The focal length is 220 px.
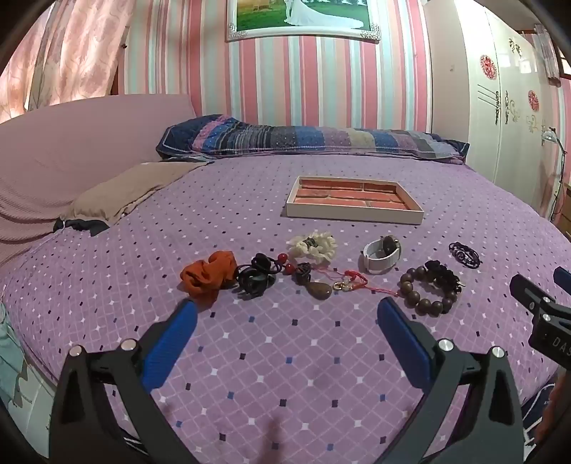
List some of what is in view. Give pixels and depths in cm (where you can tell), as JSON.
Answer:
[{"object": "red cord", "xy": [352, 282]}, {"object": "bed", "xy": [286, 357], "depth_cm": 21.5}]

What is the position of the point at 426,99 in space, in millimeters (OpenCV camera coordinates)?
(1317, -1261, 1453)

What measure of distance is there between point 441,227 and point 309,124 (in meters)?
1.604

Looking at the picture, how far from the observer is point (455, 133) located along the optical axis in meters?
1.224

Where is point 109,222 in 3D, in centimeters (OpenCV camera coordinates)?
(-52.9, -3.4, 50.3)

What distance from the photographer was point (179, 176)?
2.932 feet

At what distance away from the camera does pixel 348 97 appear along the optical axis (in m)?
1.577

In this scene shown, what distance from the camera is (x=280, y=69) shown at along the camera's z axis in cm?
149.3

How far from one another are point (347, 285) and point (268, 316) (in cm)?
12.0

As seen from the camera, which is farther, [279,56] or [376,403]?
[279,56]

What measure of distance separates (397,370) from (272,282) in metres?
0.207

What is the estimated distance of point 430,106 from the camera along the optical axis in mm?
1477

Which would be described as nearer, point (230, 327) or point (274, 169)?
point (230, 327)

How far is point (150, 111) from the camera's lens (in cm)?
111.4

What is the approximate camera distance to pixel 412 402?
0.149 meters

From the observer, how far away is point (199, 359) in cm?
21.0

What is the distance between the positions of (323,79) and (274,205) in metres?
1.597

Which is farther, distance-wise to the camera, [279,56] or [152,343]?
[279,56]
